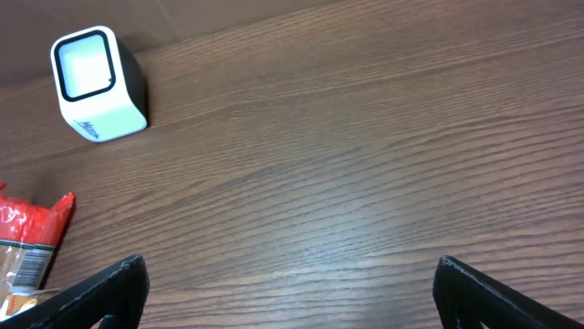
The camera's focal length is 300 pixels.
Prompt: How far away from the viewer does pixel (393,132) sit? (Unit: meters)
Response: approx. 0.349 m

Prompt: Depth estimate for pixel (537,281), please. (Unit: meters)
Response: approx. 0.264 m

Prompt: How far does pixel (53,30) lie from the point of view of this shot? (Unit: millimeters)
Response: approx. 439 mm

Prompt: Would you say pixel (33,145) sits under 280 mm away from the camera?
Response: no

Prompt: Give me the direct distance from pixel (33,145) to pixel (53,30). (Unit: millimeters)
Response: approx. 175 mm

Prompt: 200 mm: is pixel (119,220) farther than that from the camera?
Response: yes

